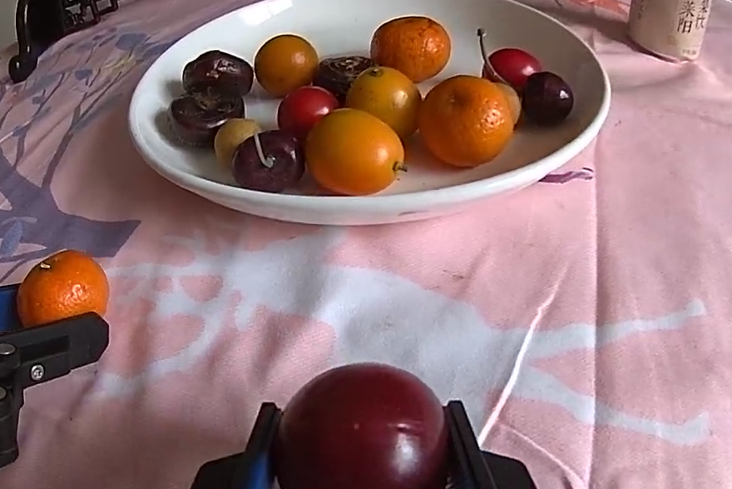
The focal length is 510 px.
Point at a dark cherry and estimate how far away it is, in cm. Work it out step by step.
Position in the image: (269, 162)
Edge pixels: (231, 161), (304, 161)
Size in the image = 304 - 231 = 73 px
Physical size: about 3.1 cm
Depth = focal length * physical size / size in the image = 510 * 3.1 / 73 = 21.7 cm
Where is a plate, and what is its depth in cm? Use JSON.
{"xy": [338, 16], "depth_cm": 33.0}
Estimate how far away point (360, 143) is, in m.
0.195
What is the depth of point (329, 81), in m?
0.250
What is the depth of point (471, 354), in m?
0.170
